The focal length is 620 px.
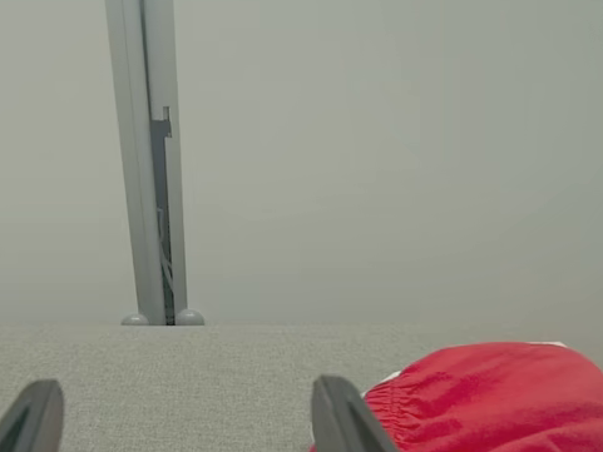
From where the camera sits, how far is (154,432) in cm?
35.2

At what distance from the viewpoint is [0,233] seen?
755mm

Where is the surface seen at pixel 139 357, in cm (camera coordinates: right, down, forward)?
(-12.1, 9.8, 44.8)

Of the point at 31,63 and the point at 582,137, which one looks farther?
the point at 582,137

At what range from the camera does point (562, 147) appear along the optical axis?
0.794m

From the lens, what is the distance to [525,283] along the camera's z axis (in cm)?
84.2

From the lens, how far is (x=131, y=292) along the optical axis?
31.37 inches

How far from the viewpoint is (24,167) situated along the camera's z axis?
2.413ft

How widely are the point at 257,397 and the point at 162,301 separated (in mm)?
441

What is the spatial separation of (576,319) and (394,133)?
1.115 feet

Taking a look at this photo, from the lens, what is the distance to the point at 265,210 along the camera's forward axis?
788 millimetres

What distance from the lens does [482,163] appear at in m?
0.791

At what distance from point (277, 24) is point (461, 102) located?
0.223 metres

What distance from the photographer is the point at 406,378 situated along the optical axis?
0.311m

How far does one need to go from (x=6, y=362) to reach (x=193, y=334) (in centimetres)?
14.9

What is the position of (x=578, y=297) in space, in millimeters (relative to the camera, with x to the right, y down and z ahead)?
(343, 95, 853)

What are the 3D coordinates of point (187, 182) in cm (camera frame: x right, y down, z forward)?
(-14.1, -5.4, 77.0)

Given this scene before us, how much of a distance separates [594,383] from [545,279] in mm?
552

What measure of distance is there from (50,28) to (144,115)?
0.457ft

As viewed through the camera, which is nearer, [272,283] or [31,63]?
[31,63]
